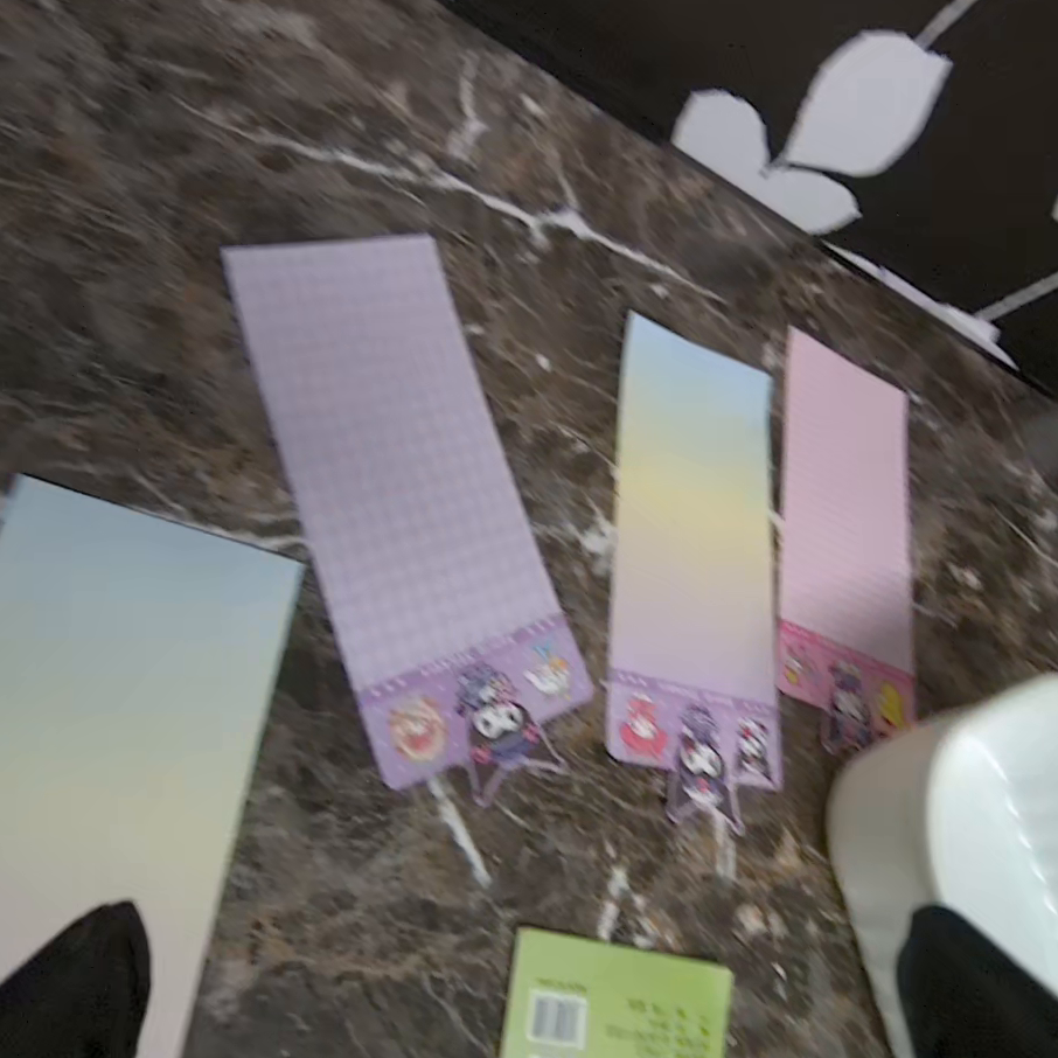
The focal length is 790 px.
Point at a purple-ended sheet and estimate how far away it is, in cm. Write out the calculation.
Position in the image: (463, 660)
Opposite edges: (324, 243), (502, 778)
Size in pixels = sqrt((502 - 324)^2 + (778 - 243)^2) = 564 px
Real size: about 21.8 cm
Distance = focal length * real size / size in pixels = 790 * 21.8 / 564 = 30.5 cm
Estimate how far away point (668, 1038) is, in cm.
29.6
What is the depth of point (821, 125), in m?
0.481
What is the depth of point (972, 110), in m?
0.454
